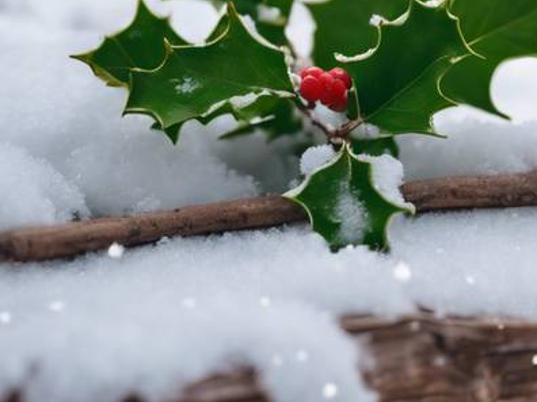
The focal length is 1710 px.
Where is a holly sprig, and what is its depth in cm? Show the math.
Position in the image: (351, 46)
Edges: (140, 2), (502, 115)
Size in the image = √((502 − 140)² + (115 − 2)²) = 379 px
Physical size ≈ 11.2 cm
Depth = focal length × physical size / size in the image = 1710 × 11.2 / 379 = 50.5 cm
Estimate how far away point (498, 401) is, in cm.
45.4
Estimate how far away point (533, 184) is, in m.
0.505
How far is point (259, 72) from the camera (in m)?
0.487
